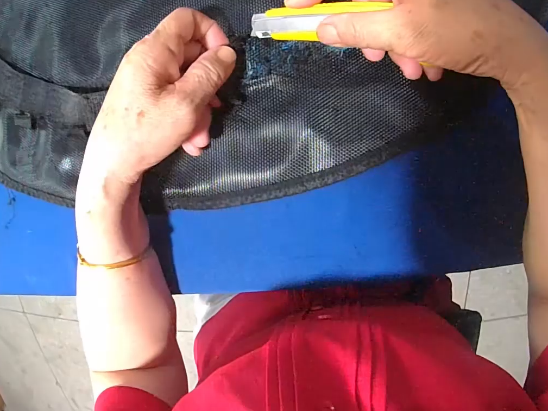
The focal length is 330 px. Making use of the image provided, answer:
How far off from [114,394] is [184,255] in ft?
0.481

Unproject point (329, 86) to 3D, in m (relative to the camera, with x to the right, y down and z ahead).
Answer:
(0.041, -0.088, 0.233)

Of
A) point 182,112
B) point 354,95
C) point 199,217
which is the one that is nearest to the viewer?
point 182,112

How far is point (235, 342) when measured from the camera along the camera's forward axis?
344 millimetres

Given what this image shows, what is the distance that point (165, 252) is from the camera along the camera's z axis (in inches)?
11.23

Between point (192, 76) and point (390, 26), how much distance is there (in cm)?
12.2

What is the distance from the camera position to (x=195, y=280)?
0.951 ft

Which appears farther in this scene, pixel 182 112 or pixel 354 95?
pixel 354 95

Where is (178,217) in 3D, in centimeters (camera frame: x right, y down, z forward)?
(-8.1, 1.0, 27.5)

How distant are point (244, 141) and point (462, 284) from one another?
0.993 metres

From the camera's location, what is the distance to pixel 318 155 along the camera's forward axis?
0.246 meters

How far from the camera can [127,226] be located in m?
0.228

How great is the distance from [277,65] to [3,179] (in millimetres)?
321

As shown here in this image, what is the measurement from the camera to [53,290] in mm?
314

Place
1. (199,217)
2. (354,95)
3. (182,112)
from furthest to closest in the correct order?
(199,217) > (354,95) > (182,112)

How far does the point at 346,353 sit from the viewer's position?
0.196 metres

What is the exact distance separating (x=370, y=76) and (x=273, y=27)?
7.8 cm

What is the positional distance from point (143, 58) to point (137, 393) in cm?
26.4

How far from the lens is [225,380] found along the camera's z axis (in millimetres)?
191

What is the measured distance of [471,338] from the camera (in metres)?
0.370

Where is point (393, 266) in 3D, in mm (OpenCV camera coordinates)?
(101, 50, 262)
